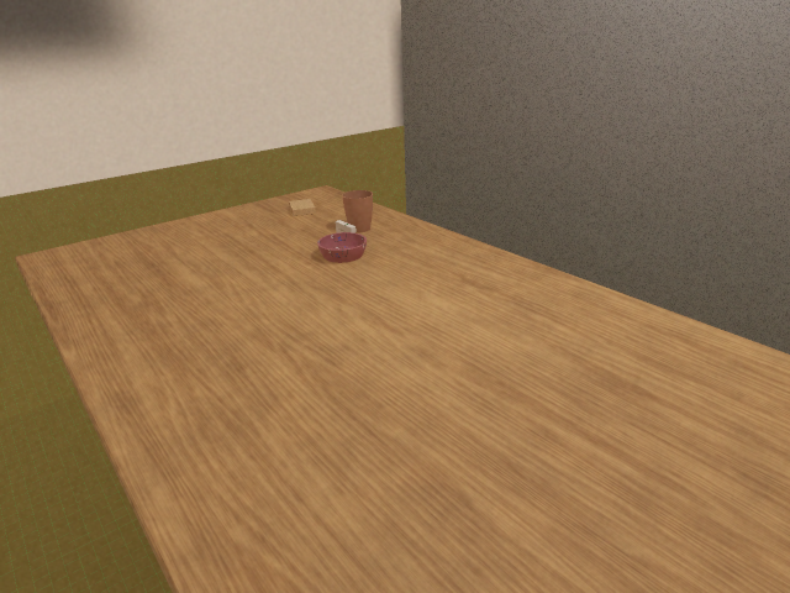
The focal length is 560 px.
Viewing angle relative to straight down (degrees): 63 deg
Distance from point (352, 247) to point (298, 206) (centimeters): 26.8 centimeters
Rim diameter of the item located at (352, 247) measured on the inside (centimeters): 8.4 centimeters
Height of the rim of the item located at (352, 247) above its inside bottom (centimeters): 2.4 centimeters
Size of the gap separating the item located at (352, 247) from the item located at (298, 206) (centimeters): 21.8 centimeters
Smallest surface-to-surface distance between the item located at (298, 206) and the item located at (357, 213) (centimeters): 12.8 centimeters
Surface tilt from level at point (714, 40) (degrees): 90 deg
